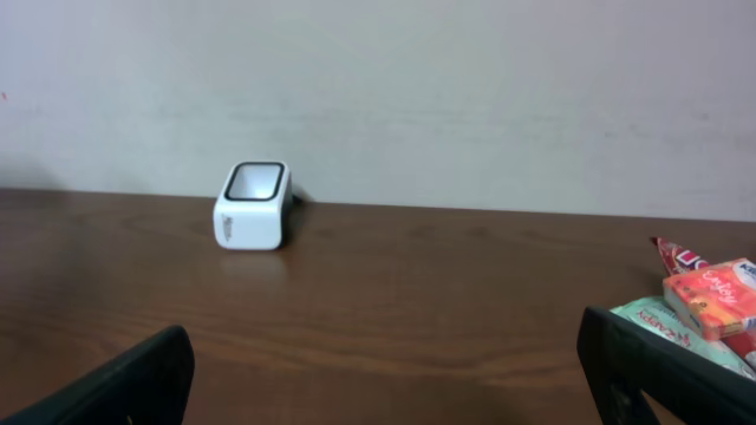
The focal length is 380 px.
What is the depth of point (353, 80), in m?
0.546
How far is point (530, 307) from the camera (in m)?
0.410
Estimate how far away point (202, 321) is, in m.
0.380
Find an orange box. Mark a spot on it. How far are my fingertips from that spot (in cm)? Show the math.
Where the fingertips would meet: pixel (373, 351), depth: about 9.5 cm
Orange box: pixel (710, 294), depth: about 32.5 cm
Forward = object depth - fingertip depth = 32.5 - 9.5 = 23.0 cm
Right of the fingertips: about 28.8 cm
Down from the fingertips: about 3.7 cm
Total distance = sqrt(forward^2 + right^2 + down^2) = sqrt(23.0^2 + 28.8^2 + 3.7^2) = 37.0 cm
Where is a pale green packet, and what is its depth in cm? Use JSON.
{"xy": [646, 312], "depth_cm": 35.5}
